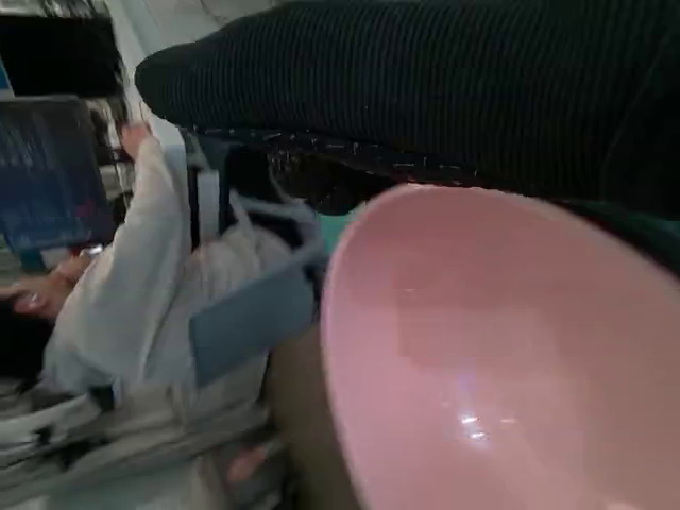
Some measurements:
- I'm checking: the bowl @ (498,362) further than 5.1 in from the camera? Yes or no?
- yes
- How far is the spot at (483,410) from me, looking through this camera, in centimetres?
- About 20.4 cm from the camera.
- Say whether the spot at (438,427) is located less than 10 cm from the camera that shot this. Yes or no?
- no
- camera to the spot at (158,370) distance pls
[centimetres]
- Looks like 95.1 cm.
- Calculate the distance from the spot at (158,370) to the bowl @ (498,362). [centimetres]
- My estimate is 91.8 cm.
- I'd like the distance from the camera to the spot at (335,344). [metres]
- 0.204 m, roughly.
